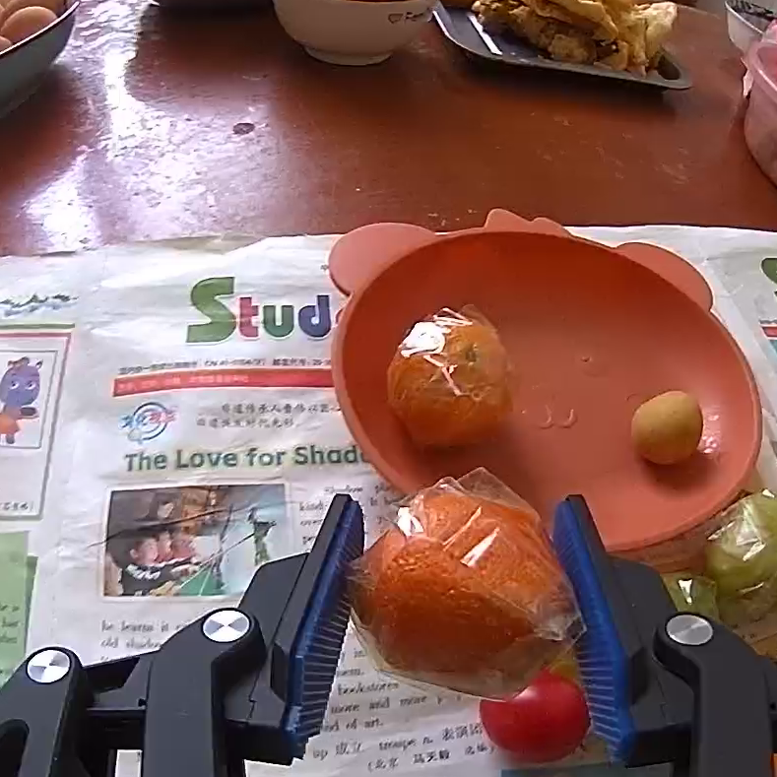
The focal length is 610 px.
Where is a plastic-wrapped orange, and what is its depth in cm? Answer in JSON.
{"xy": [452, 365], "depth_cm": 17.9}
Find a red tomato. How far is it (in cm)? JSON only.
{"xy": [545, 721], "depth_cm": 13.7}
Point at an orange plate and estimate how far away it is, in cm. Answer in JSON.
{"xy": [600, 330], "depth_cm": 24.7}
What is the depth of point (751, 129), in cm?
38.8
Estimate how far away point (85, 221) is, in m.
0.239
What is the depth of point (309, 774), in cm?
13.5
